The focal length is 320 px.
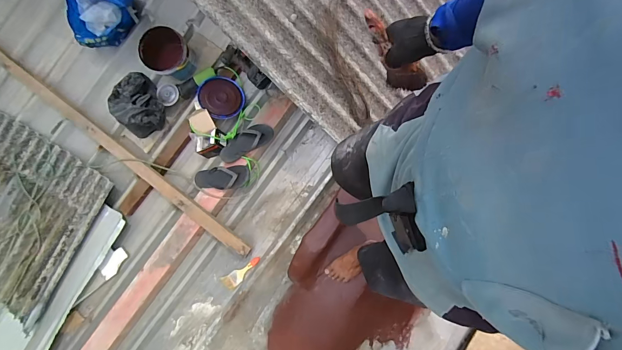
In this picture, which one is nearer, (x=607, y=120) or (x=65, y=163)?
(x=607, y=120)

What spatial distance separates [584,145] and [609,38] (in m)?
0.044

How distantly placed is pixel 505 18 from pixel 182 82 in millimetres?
1644

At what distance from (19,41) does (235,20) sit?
1731 mm

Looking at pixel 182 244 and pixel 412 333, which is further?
pixel 182 244

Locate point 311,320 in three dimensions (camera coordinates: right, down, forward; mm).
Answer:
(1, 579, 1294)

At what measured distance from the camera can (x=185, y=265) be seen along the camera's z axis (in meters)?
1.604

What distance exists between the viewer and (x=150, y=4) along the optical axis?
1747 millimetres

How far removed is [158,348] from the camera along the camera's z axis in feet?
5.173

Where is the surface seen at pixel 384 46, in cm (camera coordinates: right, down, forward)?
(14.3, -25.1, 63.3)

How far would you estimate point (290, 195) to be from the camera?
155.3 centimetres

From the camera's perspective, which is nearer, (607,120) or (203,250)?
(607,120)

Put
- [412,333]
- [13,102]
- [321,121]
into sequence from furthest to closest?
[13,102], [321,121], [412,333]

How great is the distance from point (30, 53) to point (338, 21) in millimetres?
1929

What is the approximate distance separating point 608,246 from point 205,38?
1.848 meters

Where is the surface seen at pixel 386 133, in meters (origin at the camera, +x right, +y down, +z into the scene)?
(0.124, -0.068, 0.530)

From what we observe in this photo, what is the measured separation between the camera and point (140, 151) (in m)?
1.684

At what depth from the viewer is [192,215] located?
148.9 cm

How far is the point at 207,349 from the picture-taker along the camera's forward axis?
150.5cm

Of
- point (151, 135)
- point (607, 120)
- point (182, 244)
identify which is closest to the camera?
point (607, 120)

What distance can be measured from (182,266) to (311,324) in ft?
2.395

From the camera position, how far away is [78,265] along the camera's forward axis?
1579 millimetres

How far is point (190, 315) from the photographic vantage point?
156.6 centimetres
